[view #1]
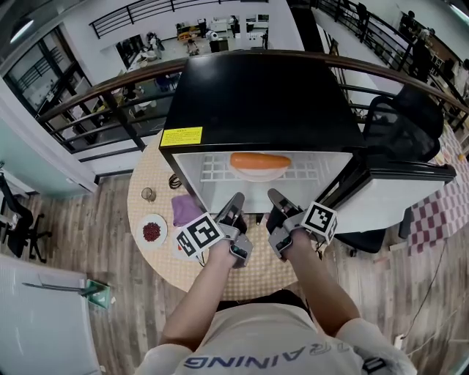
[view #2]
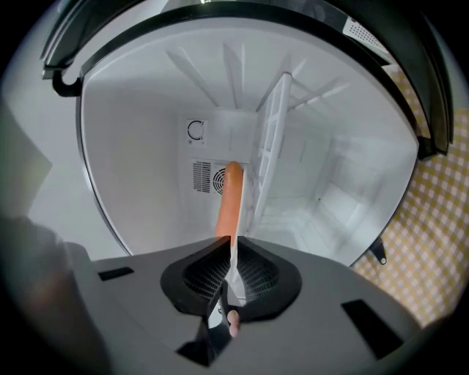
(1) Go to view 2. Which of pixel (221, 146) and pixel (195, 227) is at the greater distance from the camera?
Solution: pixel (195, 227)
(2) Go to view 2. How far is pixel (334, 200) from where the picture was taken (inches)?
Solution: approx. 7.8 inches
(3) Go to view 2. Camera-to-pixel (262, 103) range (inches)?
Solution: approx. 5.6 inches
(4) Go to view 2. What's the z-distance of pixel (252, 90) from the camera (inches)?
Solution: approx. 4.1 inches
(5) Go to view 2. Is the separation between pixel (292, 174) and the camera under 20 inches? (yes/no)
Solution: yes
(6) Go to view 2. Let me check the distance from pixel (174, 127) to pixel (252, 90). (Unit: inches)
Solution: approx. 7.4 inches
